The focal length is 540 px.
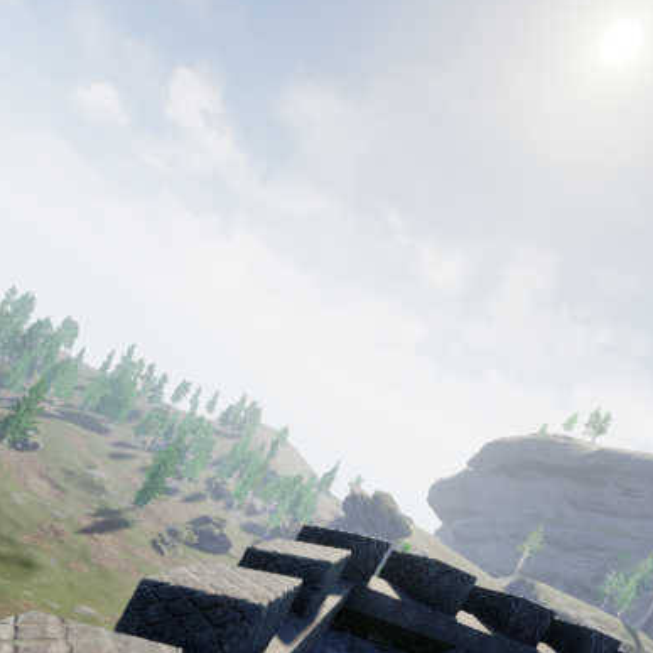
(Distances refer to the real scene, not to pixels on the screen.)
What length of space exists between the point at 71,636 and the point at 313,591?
15.3 ft

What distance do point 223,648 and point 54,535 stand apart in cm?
7297

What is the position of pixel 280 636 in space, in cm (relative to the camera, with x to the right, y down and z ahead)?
(-57, 392, 621)

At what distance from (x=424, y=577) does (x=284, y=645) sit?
6295 millimetres

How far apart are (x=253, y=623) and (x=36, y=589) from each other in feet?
195

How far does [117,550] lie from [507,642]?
233ft

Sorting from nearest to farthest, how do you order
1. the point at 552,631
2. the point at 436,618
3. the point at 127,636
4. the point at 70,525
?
the point at 127,636 < the point at 436,618 < the point at 552,631 < the point at 70,525

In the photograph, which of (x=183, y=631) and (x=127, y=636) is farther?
(x=183, y=631)

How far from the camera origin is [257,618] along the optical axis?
15.1ft

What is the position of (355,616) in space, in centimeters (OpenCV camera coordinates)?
(58, 597, 1032)

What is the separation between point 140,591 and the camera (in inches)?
192

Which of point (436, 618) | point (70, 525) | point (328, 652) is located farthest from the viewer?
point (70, 525)

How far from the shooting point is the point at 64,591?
52691mm

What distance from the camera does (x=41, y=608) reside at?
4647cm

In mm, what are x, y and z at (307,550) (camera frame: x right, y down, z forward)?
(-298, 3504, 7882)

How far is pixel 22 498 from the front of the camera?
70058 mm

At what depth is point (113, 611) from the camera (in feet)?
176

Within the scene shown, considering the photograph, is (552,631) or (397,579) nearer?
(397,579)

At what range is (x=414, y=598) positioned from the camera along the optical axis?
11381 millimetres

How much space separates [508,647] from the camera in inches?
484

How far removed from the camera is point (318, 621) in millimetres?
7316

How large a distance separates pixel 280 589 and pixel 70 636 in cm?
250

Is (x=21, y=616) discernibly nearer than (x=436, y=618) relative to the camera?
Yes
